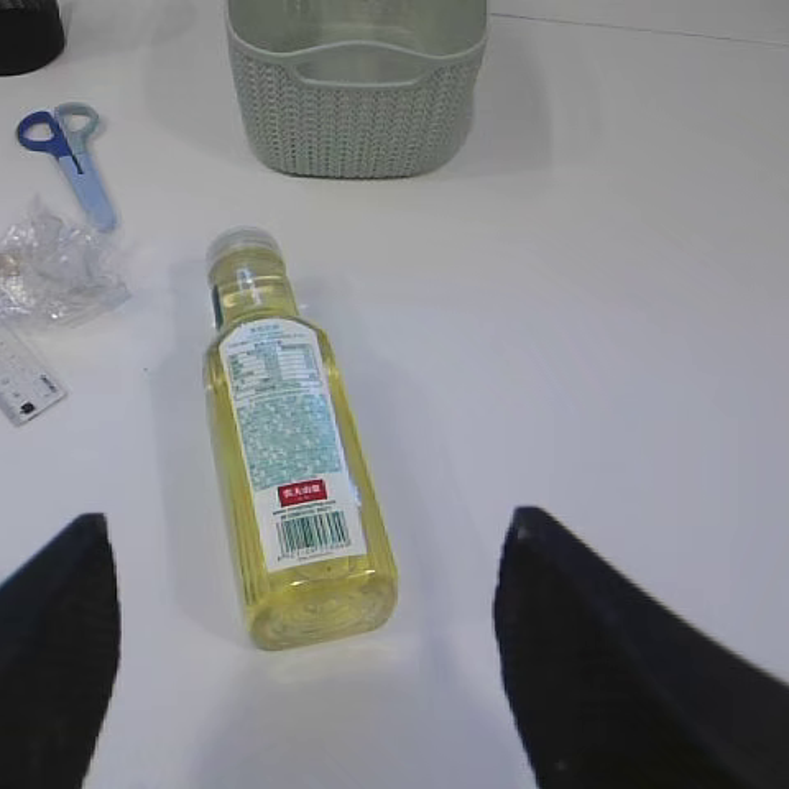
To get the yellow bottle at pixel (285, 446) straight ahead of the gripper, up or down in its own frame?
down
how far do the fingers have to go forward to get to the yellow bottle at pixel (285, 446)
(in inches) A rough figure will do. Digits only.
7
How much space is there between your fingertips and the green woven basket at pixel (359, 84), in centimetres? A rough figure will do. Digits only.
37
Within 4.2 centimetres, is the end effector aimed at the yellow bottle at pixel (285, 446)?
No.
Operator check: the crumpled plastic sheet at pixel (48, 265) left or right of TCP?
left
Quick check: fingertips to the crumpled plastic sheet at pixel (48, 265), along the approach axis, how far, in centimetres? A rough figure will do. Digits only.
34
